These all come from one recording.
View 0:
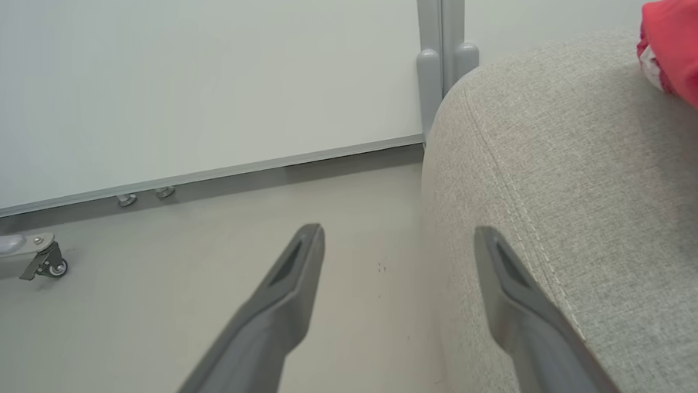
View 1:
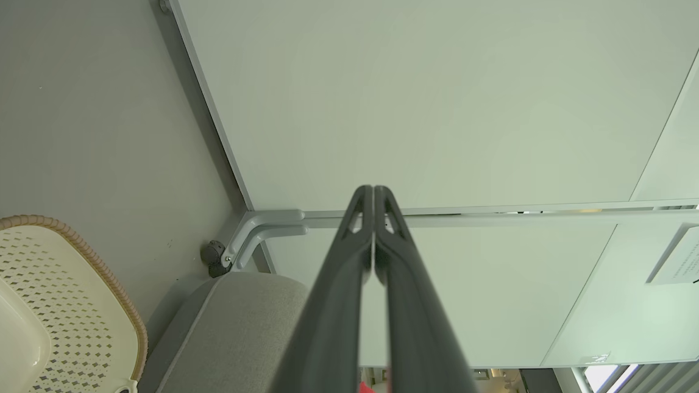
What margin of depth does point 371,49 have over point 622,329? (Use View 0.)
51.9 centimetres.

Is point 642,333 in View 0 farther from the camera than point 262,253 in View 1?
No.

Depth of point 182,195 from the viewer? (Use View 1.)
79.3 centimetres.

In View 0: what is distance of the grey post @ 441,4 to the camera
60.8 centimetres.

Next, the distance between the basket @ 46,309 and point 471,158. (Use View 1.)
90.6 centimetres.

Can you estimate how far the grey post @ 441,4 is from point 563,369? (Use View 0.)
64.9 centimetres.

